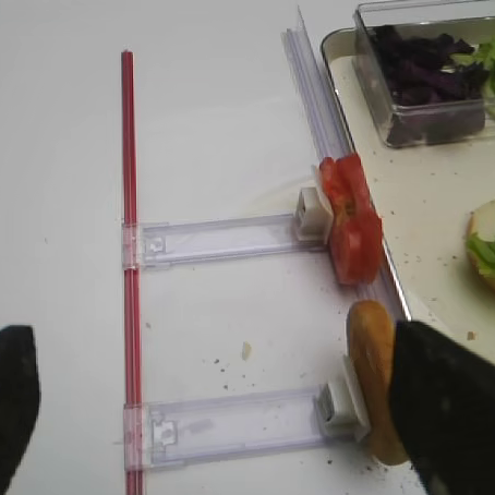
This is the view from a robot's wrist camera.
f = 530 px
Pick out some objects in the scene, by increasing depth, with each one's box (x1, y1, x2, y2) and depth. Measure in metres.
1. clear plastic rail: [124, 357, 370, 471], 0.336 m
2. red tomato slice: [329, 210, 383, 285], 0.347 m
3. red tomato slice: [337, 154, 372, 209], 0.363 m
4. red tomato slice: [319, 158, 353, 224], 0.367 m
5. purple cabbage: [371, 25, 490, 146], 0.465 m

